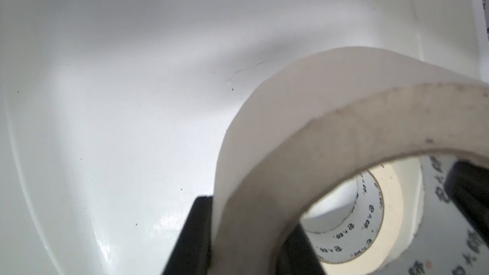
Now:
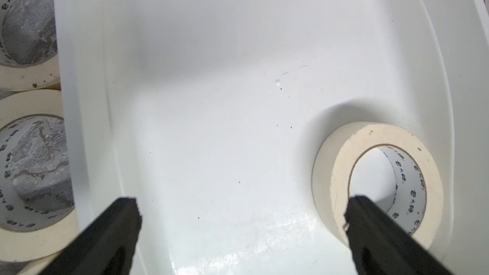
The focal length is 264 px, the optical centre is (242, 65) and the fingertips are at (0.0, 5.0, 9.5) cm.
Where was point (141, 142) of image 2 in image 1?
[68, 145]
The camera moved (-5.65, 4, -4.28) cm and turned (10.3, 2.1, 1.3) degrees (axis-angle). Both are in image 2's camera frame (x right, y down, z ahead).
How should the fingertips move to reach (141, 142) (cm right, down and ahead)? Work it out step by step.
In image 1: (68, 145)
Lens distortion: small
Corrected for the turn = (68, 145) rotated by (-10.3, -2.1, -1.3) degrees = (42, 208)
Parallax in x = 42 - 141 = -99 px
Pixels from centre = 42 - 242 = -200 px
Depth = (focal length * move right - pixels from centre * move ahead) / parallax = (264 * (-5.65) - (-200) * (-4.28)) / (-99) = (-1491.6 - 856) / (-99) = -2347.6 / (-99) = 23.7 cm
Right of the camera ≈ -9.1 cm
Down from the camera ≈ 6.5 cm
From the fingertips = (right, down, depth) - fingertips = (-9.1, 6.5, 23.7) - (0.0, 5.0, 9.5) = (-9.1, 1.5, 14.2) cm
Is that point where the fingertips would close? no
